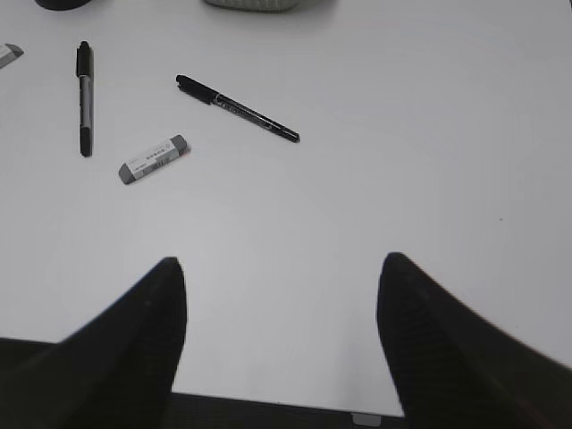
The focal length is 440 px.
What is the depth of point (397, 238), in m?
0.362
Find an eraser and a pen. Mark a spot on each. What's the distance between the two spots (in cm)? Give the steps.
Eraser: pixel (154, 160), depth ≈ 38.7 cm
Pen: pixel (237, 109), depth ≈ 41.9 cm
Difference in the image plane ≈ 8.6 cm
Depth difference = 41.9 − 38.7 = 3.2 cm
Total distance = √(difference in the image plane² + depth difference²) = √(8.6² + 3.2²) = 9.2 cm
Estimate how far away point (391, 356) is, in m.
0.111
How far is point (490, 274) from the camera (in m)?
0.348
